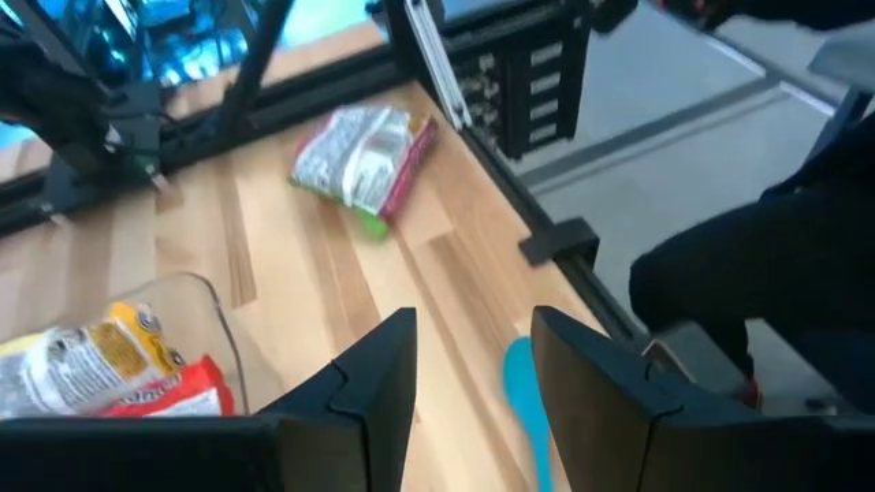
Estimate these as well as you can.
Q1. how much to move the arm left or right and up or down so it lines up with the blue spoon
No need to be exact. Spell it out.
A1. Four centimetres right, twelve centimetres down

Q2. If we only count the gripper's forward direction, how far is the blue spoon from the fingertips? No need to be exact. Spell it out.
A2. Fourteen centimetres

